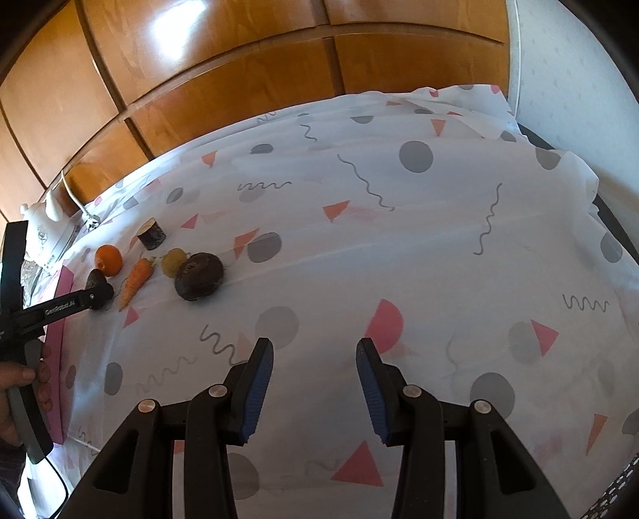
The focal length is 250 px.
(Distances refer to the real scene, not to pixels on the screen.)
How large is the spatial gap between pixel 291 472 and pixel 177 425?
0.245 feet

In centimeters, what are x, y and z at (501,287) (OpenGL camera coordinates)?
(12.9, -0.6, -13.3)

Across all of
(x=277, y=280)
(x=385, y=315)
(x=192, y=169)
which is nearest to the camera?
(x=385, y=315)

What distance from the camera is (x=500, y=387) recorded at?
3.92 inches

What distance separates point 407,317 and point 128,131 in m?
0.55

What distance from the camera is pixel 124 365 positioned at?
0.520 feet

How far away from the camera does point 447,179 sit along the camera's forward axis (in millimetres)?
181

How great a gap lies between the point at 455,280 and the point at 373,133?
0.20 metres

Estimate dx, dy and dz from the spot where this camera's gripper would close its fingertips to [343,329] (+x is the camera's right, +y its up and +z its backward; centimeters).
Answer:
(1.7, 0.6, -1.5)

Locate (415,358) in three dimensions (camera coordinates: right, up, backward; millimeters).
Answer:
(57, -45, -124)

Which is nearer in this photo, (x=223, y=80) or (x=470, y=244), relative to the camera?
(x=470, y=244)

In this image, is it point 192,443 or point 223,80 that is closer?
point 192,443

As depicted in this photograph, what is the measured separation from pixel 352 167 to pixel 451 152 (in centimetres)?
9.6

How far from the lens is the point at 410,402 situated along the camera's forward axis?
0.223 ft

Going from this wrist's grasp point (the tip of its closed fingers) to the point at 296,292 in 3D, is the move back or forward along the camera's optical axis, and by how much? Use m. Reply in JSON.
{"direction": "forward", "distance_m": 0.038}

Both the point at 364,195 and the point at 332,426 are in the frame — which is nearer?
the point at 332,426

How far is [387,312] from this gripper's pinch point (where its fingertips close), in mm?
49

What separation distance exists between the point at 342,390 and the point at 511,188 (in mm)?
216

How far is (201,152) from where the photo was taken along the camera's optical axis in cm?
33.9

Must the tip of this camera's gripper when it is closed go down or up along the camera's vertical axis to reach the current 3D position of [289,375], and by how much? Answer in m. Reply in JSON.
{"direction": "down", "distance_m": 0.020}

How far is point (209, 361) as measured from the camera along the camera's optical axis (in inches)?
5.93

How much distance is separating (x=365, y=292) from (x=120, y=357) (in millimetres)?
219

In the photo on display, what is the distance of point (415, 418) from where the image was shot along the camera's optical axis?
0.06 metres

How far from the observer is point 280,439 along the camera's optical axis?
11.2 cm

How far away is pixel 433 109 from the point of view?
266 millimetres

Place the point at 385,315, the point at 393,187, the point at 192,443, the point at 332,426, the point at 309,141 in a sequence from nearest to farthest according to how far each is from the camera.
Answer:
the point at 192,443 → the point at 332,426 → the point at 385,315 → the point at 393,187 → the point at 309,141

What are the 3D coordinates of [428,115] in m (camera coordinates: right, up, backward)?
(0.154, 0.218, -0.250)
